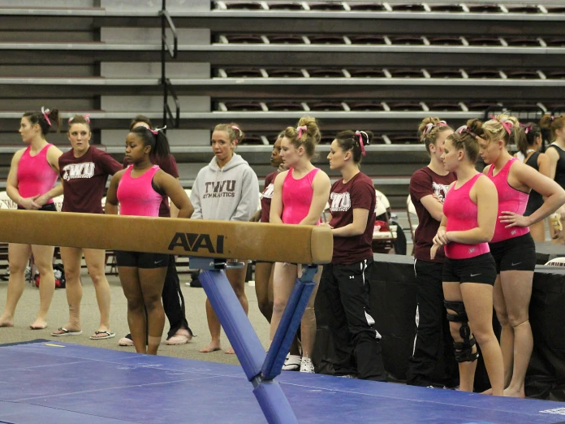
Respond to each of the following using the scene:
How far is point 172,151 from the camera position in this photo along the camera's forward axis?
24024 mm

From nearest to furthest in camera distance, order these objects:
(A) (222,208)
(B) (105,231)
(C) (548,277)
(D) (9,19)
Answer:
(B) (105,231), (C) (548,277), (A) (222,208), (D) (9,19)

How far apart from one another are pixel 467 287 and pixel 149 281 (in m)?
2.25

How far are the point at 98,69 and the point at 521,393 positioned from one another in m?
16.4

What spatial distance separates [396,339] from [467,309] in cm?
179

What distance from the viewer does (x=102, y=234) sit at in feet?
22.3

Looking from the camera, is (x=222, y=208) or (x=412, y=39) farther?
(x=412, y=39)

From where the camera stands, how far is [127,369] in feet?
31.1

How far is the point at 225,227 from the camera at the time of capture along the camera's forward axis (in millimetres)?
5991

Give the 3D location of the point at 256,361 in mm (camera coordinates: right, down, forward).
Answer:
(-86, 502, 6011)

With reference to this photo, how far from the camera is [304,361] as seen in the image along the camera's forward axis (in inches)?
412

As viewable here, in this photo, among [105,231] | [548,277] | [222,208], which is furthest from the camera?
[222,208]

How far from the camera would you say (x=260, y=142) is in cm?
2505

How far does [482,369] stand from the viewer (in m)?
9.70

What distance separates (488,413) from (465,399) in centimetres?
62

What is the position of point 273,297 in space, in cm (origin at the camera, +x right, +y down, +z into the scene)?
(-5, 50, 1052)

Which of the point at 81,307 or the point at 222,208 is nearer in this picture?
the point at 222,208

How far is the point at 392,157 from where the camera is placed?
26.6 m

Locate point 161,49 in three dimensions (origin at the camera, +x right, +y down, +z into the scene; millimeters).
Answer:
(-1659, -2214, 24398)

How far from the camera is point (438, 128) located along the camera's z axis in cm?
976

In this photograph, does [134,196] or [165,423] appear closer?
[165,423]

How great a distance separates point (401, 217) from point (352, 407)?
17.4 m

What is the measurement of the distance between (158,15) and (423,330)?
15173mm
